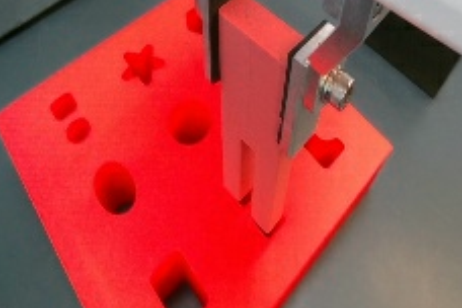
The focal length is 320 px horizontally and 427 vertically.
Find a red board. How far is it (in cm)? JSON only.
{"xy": [122, 169], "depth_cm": 23.8}
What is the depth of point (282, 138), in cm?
13.0
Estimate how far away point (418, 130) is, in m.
0.322
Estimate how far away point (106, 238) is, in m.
0.211
